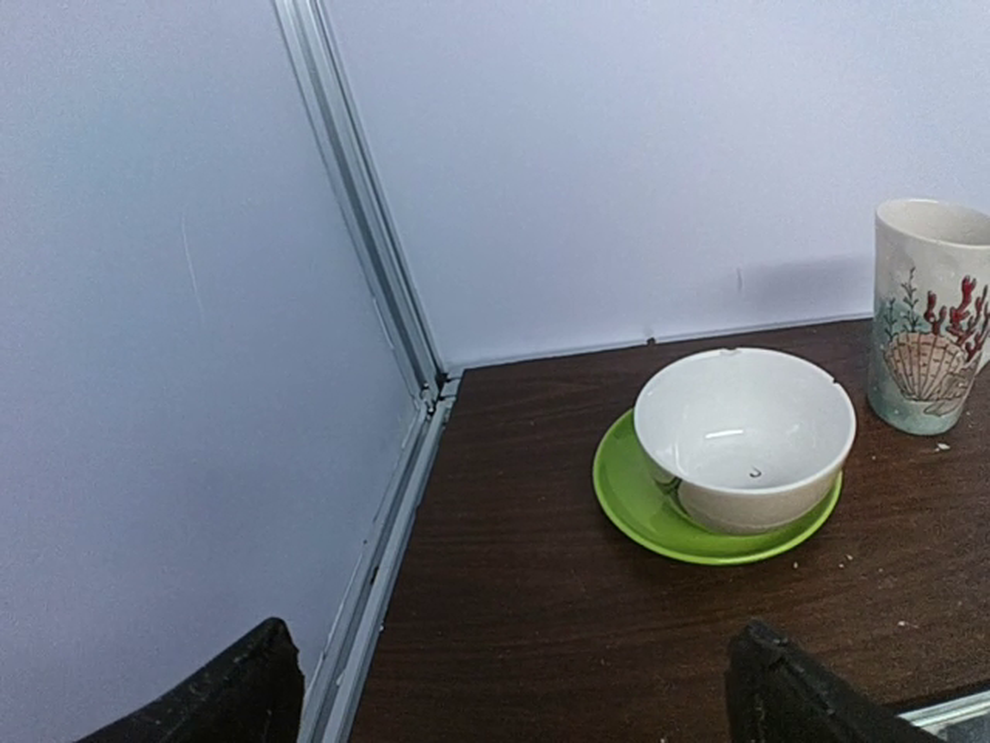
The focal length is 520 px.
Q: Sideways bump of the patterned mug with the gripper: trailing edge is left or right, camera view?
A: left
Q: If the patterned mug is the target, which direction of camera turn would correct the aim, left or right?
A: right
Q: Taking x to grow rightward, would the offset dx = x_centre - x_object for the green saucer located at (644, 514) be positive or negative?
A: negative
